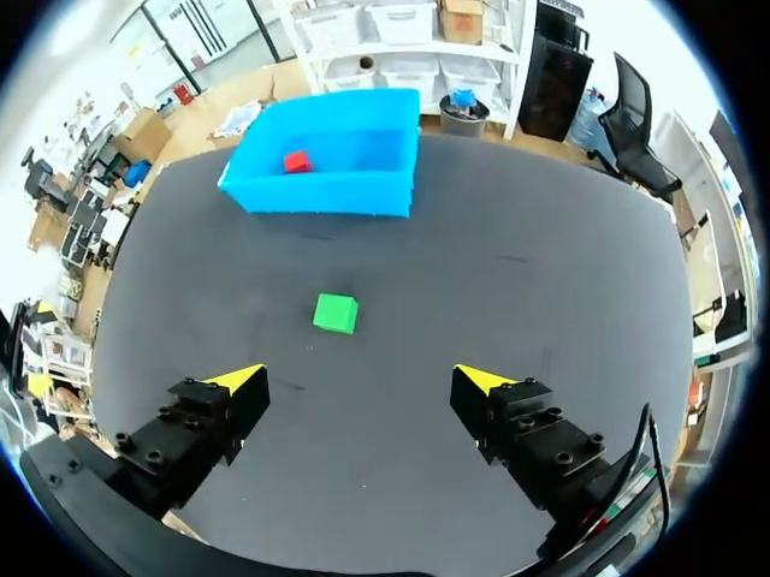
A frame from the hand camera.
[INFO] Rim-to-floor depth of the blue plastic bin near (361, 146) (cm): 7
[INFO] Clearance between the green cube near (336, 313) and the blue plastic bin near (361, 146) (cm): 9
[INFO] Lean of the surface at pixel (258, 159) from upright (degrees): 5
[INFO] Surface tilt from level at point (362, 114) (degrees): 86
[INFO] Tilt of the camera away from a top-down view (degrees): 18
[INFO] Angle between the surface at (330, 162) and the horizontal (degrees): 2
